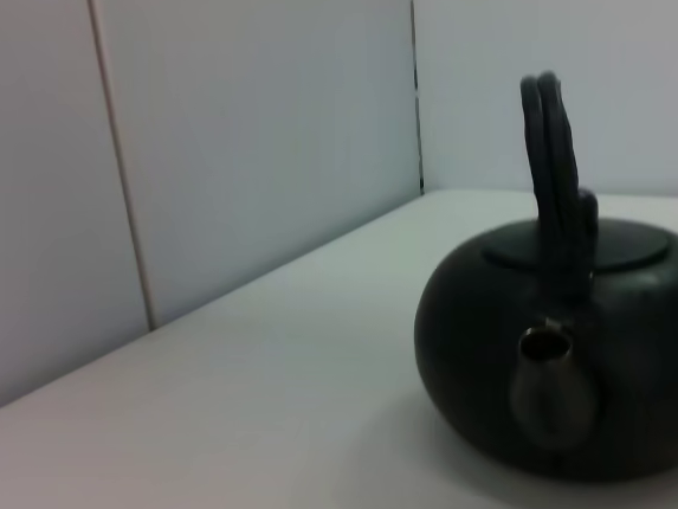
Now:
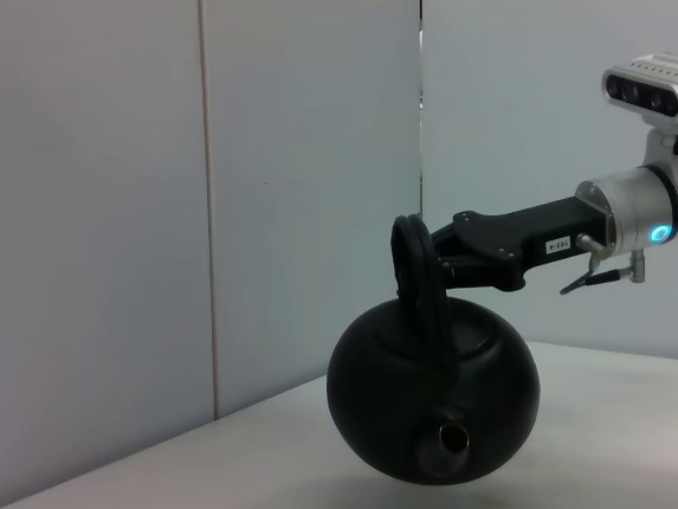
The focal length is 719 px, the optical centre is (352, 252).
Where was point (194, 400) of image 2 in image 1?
[115, 310]
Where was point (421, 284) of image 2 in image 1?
moved
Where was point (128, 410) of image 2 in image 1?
[8, 336]
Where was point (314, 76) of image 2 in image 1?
out of view
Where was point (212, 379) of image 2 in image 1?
[139, 279]
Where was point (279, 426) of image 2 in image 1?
[236, 335]
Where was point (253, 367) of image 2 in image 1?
[200, 256]
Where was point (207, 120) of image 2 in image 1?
out of view
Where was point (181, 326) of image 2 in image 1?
[77, 211]
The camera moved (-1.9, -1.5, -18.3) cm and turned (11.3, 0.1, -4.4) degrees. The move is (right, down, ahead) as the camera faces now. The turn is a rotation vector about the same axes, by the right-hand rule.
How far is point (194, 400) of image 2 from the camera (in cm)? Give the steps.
In image 1: (115, 310)
Lens distortion: small
Without the rotation = (115, 310) rotated by (-11.3, -0.1, 4.4) degrees = (96, 437)
Disparity in x = 96 − 194 = -98 px
Pixels from centre = 96 − 352 = -256 px
Depth = (focal length × move right − pixels from centre × move ahead) ÷ disparity = (719 × (-1.9) − (-256) × (-18.3)) ÷ (-98) = (-1366.1 − 4684.8) ÷ (-98) = -6050.9 ÷ (-98) = 61.7 cm
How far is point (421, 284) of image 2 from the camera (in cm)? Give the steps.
In image 1: it moved, so can't triangulate
Depth by eye ≈ 40.1 cm
